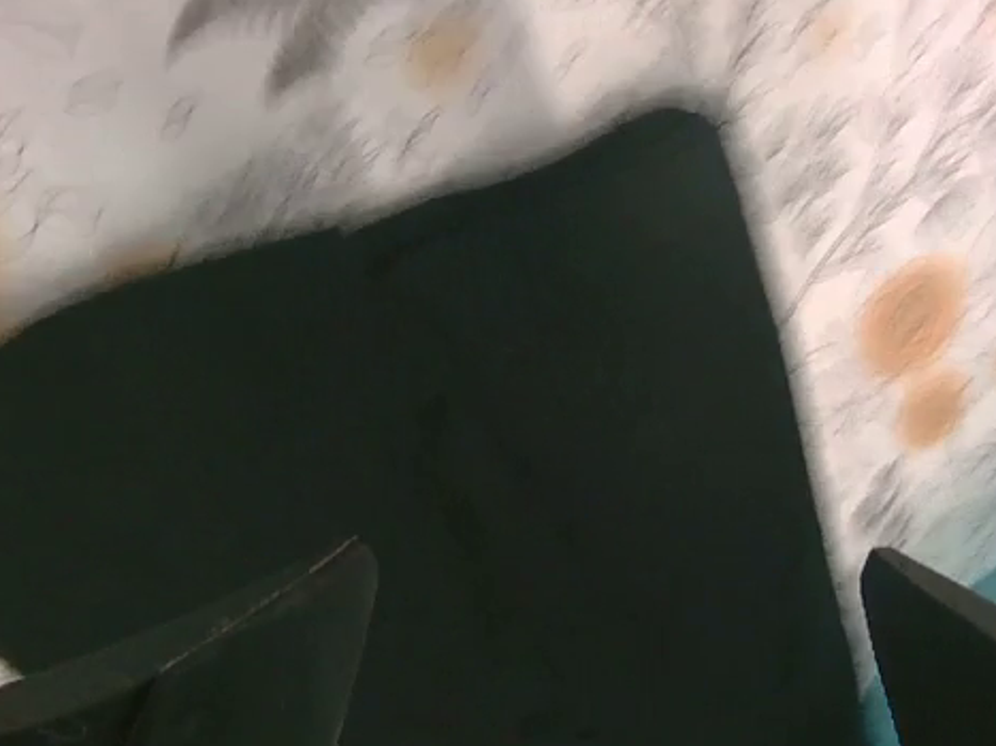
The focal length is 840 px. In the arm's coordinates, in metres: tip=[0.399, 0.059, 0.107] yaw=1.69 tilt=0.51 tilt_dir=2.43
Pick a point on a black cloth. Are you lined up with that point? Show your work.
Black cloth: at (515, 384)
Spot straight below the gripper: (485, 370)
Gap right in the picture ≈ 0.007 m
Gap up in the picture ≈ -0.005 m
Picture right, in the arm's axes = (cos(yaw), sin(yaw)) = (cos(1.69), sin(1.69)) = (-0.119, 0.993)
Picture up, in the arm's axes = (-sin(yaw), cos(yaw)) = (-0.993, -0.119)
Move = gap right × picture right + gap up × picture up = 0.007 × (-0.119, 0.993) + (-0.005) × (-0.993, -0.119) = (0.004, 0.008) m
New position = tip + move = (0.399, 0.059) + (0.004, 0.008) = (0.403, 0.067) m
Length of the move = √(0.004² + 0.008²) = 0.009 m
Lined up (within 0.02 m)? 0.009 < 0.02, so yes
